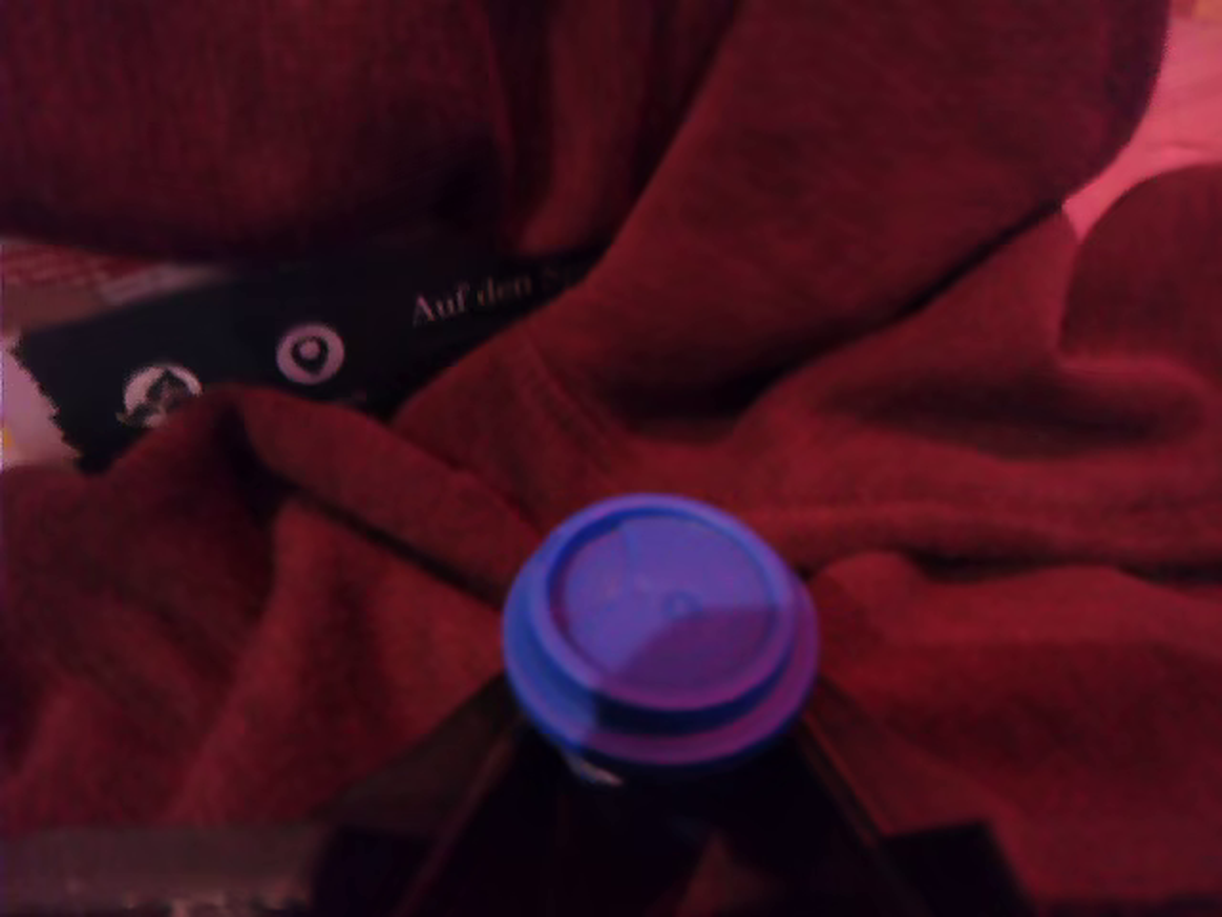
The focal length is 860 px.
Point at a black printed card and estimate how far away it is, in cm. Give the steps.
Location: (287, 354)
Endpoints: (45, 394), (540, 303)
Size in pixels = √((540 − 45)² + (394 − 303)²) = 503 px
Real size ≈ 9.1 cm
Depth = focal length × real size / size in pixels = 860 × 9.1 / 503 = 15.6 cm
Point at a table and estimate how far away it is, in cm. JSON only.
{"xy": [915, 480], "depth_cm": 16.7}
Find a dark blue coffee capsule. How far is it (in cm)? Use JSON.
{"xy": [657, 631], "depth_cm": 8.9}
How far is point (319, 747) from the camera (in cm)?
12.6
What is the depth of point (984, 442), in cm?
17.2
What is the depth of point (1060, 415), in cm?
17.0
